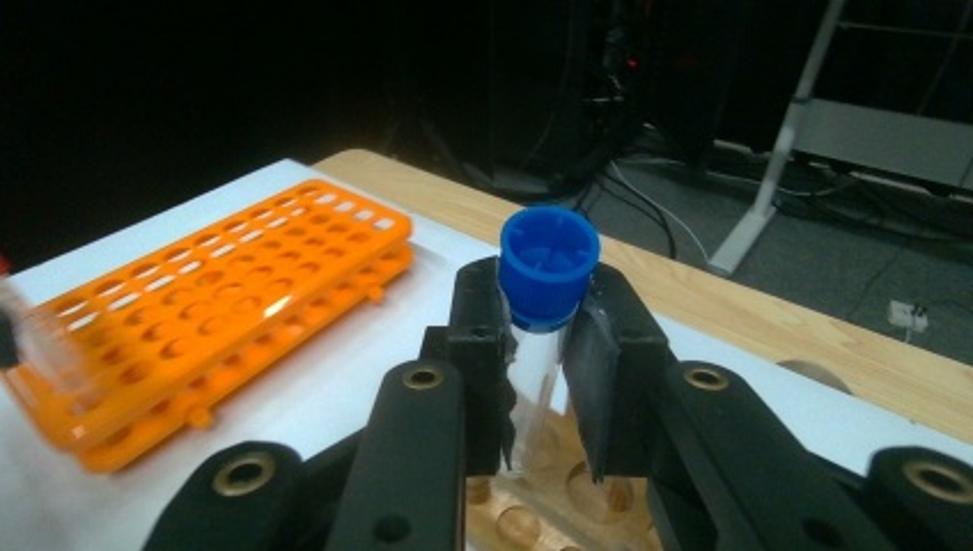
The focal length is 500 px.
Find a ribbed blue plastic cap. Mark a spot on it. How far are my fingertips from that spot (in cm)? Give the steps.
Where the fingertips would meet: at (525, 303), depth ~ 11.2 cm
Ribbed blue plastic cap: at (549, 237), depth ~ 7.4 cm
Ahead = object depth - fingertip depth = 7.4 - 11.2 = -3.8 cm
Right of the fingertips ~ 0.1 cm
Down from the fingertips ~ -1.2 cm
Total distance = sqrt(ahead**2 + right**2 + down**2) = sqrt((-3.8)**2 + 0.1**2 + (-1.2)**2) = 4.0 cm
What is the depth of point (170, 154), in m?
1.07
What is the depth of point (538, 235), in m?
0.07
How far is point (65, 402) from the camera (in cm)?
24.6
